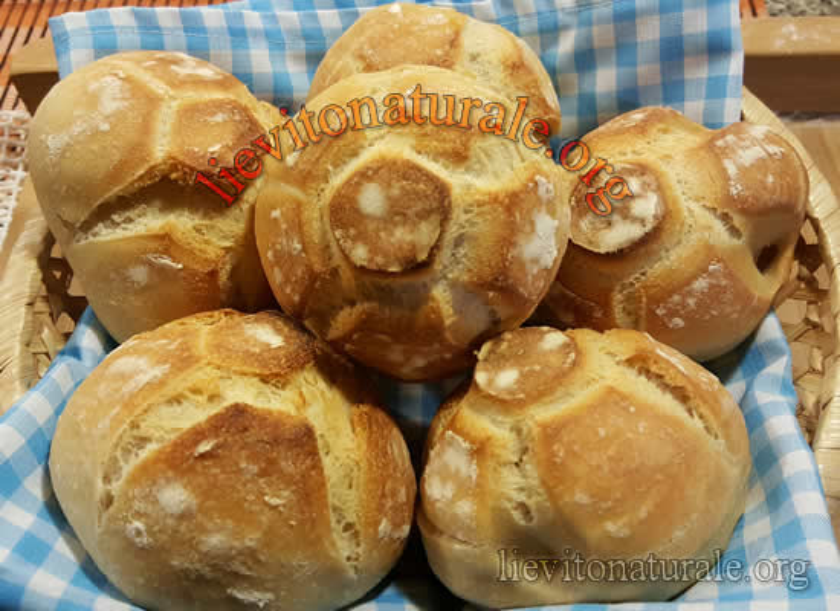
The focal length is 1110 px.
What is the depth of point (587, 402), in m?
0.304
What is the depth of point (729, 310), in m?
0.362
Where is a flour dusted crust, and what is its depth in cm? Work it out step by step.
Location: (410, 231)
Edges: (257, 231), (565, 231)
Size in the image = 565 - 257 = 308 px
True size ~ 8.6 cm
Distance = focal length * true size / size in the image = 1110 * 8.6 / 308 = 31.0 cm
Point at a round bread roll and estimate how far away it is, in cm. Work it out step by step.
Location: (579, 471)
Edges: (417, 517), (744, 428)
Size in the image = sqrt((744 - 417)**2 + (517 - 428)**2) = 339 px
True size ~ 9.4 cm
Distance = focal length * true size / size in the image = 1110 * 9.4 / 339 = 30.8 cm
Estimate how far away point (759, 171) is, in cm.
36.2
